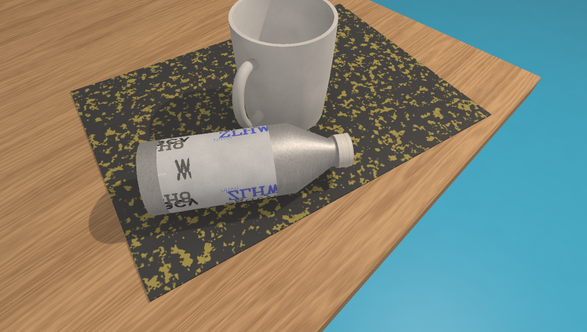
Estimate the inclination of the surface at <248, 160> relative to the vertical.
57°
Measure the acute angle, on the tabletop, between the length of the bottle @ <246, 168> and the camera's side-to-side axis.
11°
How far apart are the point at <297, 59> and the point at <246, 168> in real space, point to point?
100 mm
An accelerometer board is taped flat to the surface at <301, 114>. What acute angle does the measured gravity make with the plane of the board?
4°
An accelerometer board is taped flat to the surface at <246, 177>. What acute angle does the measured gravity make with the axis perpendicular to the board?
58°
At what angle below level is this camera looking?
52°
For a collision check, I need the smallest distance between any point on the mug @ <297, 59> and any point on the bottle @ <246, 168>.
9 mm
